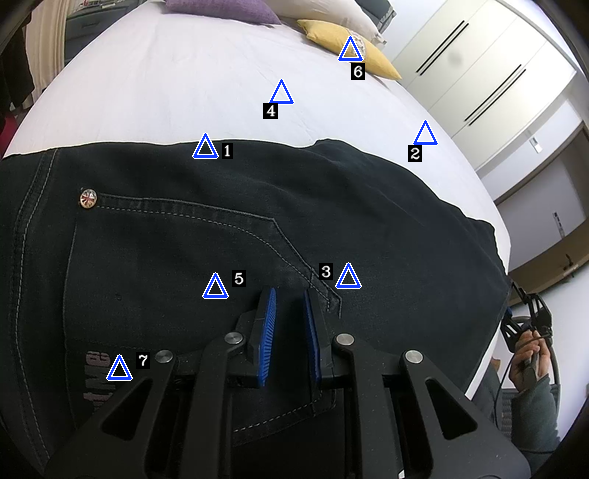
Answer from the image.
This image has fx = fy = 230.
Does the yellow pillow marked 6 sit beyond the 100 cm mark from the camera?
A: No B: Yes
A
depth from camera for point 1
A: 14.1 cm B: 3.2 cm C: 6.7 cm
A
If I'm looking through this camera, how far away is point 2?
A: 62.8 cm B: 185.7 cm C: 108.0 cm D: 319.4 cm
A
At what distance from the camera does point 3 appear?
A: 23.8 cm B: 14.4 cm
B
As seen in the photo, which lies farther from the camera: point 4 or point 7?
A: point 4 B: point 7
A
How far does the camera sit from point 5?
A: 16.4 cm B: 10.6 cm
B
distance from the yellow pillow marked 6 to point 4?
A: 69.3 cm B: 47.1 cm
A
